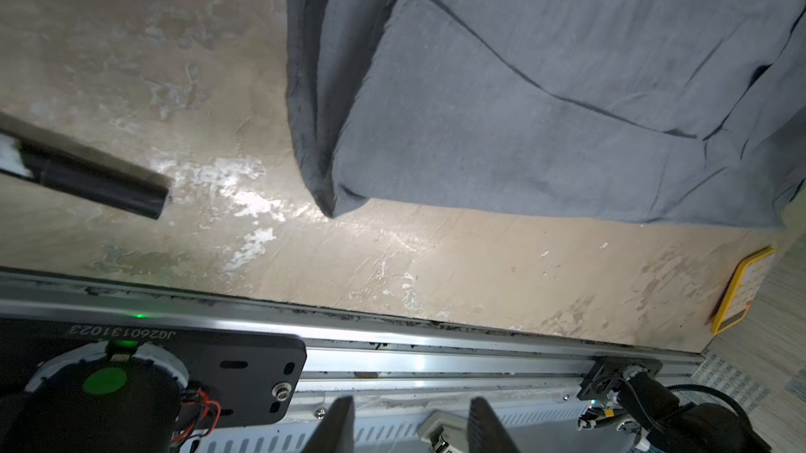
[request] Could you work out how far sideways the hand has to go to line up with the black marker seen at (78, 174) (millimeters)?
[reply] 133 millimeters left
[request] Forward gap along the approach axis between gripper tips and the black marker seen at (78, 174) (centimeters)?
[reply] approximately 6.4 centimeters
